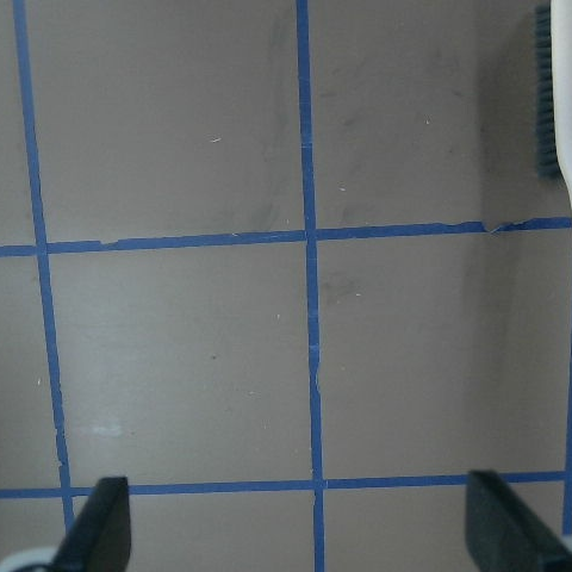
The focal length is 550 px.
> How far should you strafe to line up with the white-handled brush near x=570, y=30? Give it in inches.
Right: 8.7 inches.
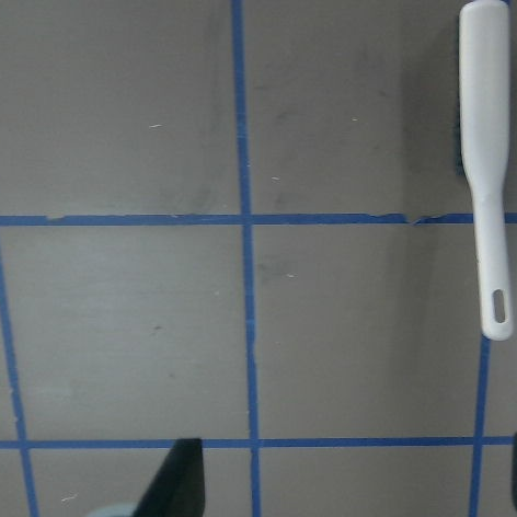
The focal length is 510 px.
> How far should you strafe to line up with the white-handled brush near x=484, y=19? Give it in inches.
Right: 4.6 inches.
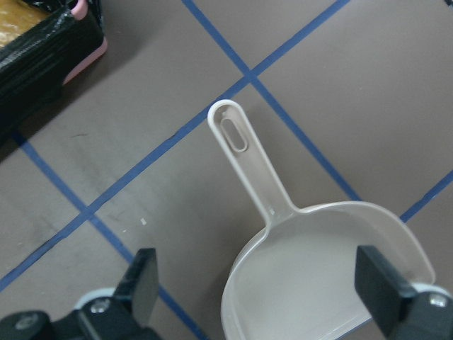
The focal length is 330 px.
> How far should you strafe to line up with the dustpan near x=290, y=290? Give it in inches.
Right: 2.0 inches.
